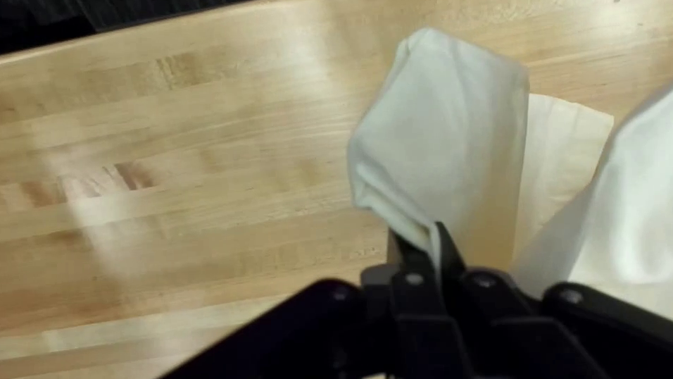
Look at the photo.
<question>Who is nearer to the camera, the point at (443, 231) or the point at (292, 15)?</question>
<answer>the point at (443, 231)</answer>
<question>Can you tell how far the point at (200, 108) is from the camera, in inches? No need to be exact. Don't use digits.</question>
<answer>seventeen inches</answer>
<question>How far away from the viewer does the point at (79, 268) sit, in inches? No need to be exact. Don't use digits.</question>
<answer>nineteen inches</answer>
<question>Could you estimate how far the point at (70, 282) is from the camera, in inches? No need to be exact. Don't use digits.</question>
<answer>twenty inches</answer>
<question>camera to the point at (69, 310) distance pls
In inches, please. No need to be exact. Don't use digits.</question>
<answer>twenty inches</answer>
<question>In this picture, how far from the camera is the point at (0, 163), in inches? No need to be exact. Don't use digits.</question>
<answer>eighteen inches</answer>
